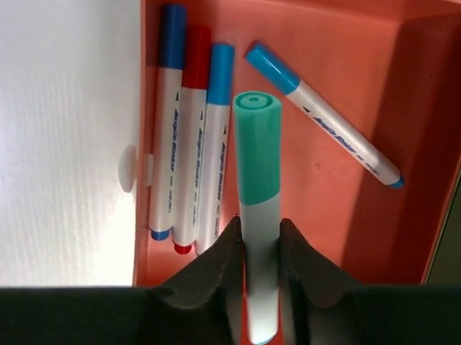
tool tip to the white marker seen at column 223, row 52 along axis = 8.0 cm
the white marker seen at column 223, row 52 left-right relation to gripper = left
